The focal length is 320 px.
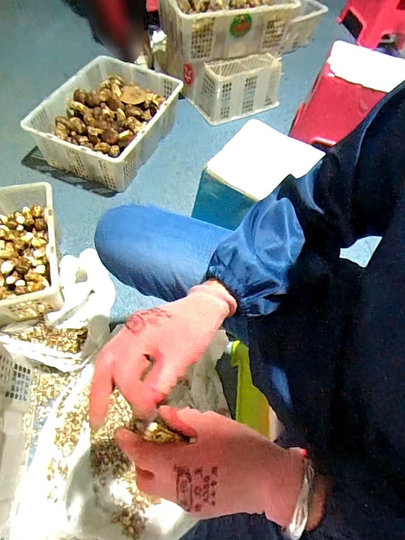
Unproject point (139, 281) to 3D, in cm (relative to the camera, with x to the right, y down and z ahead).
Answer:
(-9.4, 1.7, 46.7)

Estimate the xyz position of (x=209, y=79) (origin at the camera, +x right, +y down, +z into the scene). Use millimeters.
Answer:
(27, -707, 1170)

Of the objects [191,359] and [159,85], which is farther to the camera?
[159,85]

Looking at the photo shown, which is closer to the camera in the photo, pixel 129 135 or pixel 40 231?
pixel 40 231

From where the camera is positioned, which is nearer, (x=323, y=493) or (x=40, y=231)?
(x=323, y=493)

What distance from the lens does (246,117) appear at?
129.9 cm

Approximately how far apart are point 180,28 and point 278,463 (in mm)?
1313

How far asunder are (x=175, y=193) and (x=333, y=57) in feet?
2.25

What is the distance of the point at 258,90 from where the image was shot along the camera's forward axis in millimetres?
1260

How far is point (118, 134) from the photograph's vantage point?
3.360 ft

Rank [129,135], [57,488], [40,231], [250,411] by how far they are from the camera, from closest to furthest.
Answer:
1. [250,411]
2. [57,488]
3. [40,231]
4. [129,135]

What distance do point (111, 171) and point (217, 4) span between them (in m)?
0.78

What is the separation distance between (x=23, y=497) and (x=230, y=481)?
0.60 m

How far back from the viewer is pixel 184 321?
11.73 inches

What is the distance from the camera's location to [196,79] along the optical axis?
4.090 ft

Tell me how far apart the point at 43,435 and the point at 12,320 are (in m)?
0.27

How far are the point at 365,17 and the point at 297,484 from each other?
220.7cm

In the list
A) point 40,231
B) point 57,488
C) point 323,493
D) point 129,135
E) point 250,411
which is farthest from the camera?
point 129,135

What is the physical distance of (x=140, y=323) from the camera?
28.8 centimetres

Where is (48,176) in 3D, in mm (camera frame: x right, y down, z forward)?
(-516, -312, 1054)

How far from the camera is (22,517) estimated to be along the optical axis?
60.9cm

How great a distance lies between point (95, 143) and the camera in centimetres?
102.7

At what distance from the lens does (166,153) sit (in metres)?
1.17
